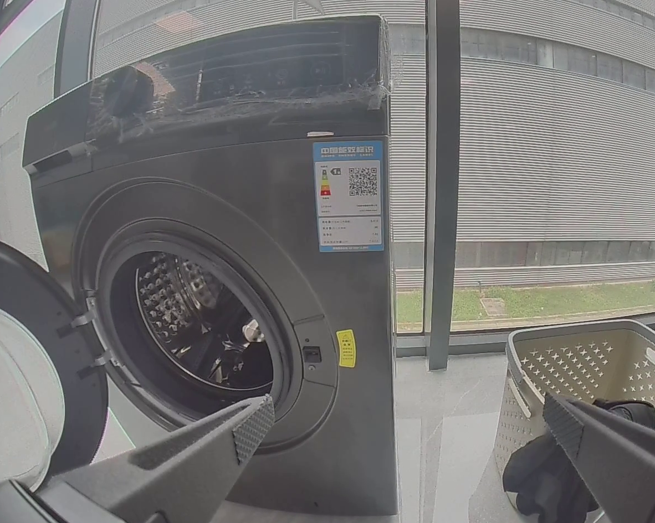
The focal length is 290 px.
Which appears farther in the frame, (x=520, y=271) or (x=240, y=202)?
(x=520, y=271)

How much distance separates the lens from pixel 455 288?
972 millimetres

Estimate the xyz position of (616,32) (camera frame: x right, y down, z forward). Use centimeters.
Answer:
(97.2, -85.4, 50.4)

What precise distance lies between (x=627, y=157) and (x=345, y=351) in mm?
1220

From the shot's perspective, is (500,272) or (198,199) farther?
(500,272)

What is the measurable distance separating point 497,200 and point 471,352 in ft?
1.905

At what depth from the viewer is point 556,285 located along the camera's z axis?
881 mm

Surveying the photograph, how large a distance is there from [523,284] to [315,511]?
0.980 meters

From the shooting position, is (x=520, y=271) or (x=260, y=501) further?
(x=520, y=271)

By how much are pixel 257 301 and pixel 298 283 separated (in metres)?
0.061

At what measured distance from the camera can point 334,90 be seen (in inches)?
9.46

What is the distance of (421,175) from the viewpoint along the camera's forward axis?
2.793 feet

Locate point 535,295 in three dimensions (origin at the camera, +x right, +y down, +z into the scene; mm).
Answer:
(786, 138, 913)

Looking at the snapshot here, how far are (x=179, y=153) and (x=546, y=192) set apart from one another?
1033 millimetres

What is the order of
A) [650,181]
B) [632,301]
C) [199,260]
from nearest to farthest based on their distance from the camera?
[199,260] < [650,181] < [632,301]

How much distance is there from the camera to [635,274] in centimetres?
77.9

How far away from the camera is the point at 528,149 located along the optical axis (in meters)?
0.756

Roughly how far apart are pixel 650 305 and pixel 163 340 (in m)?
1.818

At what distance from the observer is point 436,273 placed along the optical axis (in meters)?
0.815

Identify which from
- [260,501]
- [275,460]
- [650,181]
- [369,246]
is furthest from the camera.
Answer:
[650,181]

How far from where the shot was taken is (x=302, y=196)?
28.9 cm

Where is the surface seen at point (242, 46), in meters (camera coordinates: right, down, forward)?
(-0.097, -0.213, 0.253)

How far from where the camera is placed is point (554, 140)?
2.362 ft
